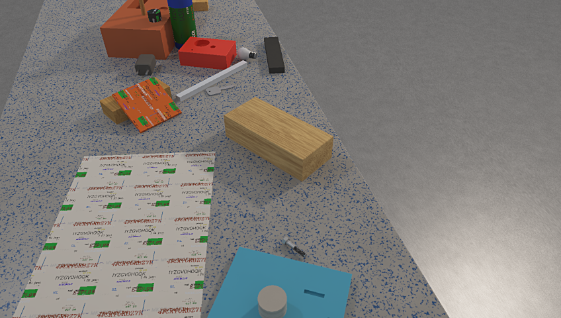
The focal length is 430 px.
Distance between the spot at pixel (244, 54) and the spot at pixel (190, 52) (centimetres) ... 11.2
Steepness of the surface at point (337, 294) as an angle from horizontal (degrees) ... 0
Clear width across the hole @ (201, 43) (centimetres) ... 3.3
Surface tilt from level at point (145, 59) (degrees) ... 0
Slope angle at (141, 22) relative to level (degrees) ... 0
